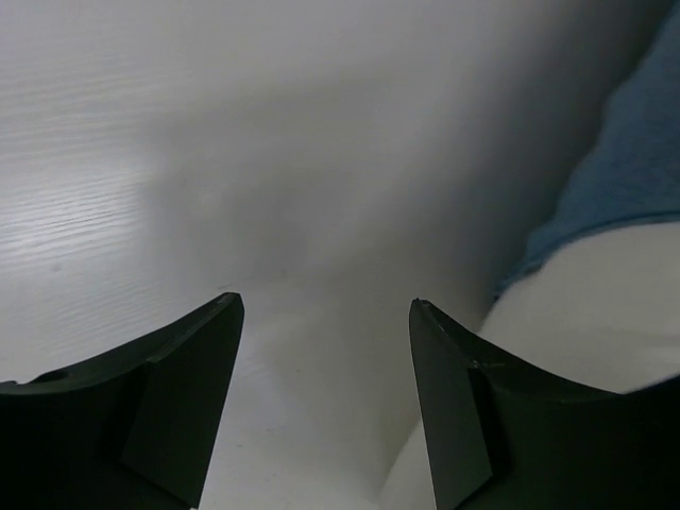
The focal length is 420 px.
Question: How far does the camera sit from the surface at (371, 66)? No need to be exact. Don't use digits.
Answer: Three hundred eight millimetres.

Question: How far back from the lens is the surface at (262, 228)? No need to be exact. Don't use digits.
Answer: Three hundred two millimetres.

Question: Report the depth value at the surface at (346, 51). No need to be exact. Don't use digits.
Answer: Three hundred millimetres.

Question: Estimate the camera's range to the surface at (208, 66). No need to be exact. Don't use digits.
Answer: Two hundred seventy-one millimetres.

Question: Please compute the straight-line distance between the surface at (262, 228) and the surface at (531, 367). No need to be exact. Don't use digits.
Answer: Two hundred thirty-nine millimetres.

Question: From where this photo was taken, how far away is the surface at (274, 18)? No need to be exact. Don't use digits.
Answer: Two hundred eighty millimetres.

